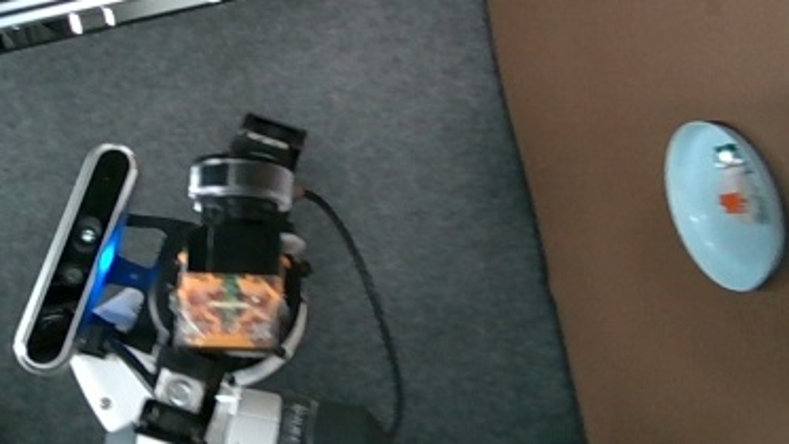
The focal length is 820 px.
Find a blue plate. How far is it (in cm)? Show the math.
Pixel: (720, 185)
Endpoints: (685, 126), (763, 281)
Apparent span = √((763 − 685)² + (281 − 126)²) = 174 px
Actual span ≈ 18.1 cm
Distance from the camera = focal length × actual span / apparent span = 820 × 18.1 / 174 = 85.3 cm
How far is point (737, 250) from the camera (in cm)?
85.1
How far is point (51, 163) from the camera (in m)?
1.47
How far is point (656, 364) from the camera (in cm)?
114.2
